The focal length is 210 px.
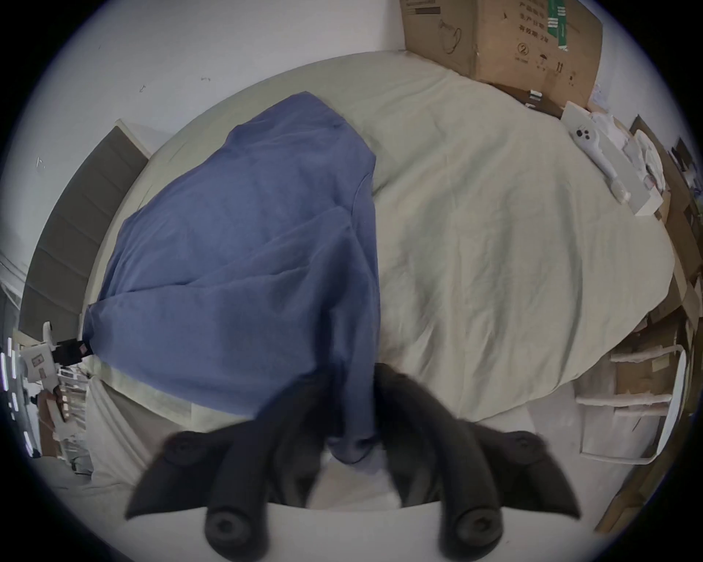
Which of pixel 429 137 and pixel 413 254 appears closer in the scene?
pixel 413 254

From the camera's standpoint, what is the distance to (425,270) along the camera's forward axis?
144mm

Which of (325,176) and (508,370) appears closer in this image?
(508,370)

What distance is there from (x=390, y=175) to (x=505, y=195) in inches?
4.59

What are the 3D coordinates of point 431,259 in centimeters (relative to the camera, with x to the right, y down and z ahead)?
(6.0, -1.6, 14.6)

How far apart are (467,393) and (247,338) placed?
159mm

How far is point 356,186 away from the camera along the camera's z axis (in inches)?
7.09

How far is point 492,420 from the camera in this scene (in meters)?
0.10

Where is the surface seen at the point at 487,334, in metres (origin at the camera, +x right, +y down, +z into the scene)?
(0.093, 0.036, 0.120)

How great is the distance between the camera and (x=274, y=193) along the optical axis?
0.20m

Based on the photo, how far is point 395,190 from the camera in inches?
6.94

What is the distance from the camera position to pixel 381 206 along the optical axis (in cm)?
17.3

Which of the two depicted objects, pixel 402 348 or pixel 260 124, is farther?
pixel 260 124

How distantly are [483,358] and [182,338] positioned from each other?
0.24 m

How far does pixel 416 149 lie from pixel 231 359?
270 millimetres

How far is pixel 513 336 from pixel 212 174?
0.41 metres

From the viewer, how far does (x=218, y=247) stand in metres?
0.19

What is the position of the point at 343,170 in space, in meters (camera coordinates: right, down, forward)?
(-0.008, -0.111, 0.189)

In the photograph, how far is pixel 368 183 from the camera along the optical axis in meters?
0.18

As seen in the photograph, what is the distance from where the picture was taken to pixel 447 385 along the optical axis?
0.11 metres

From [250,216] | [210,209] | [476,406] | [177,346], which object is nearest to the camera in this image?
[476,406]

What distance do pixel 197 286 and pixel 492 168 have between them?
32.7 cm

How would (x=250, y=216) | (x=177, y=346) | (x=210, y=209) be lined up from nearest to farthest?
1. (x=177, y=346)
2. (x=250, y=216)
3. (x=210, y=209)
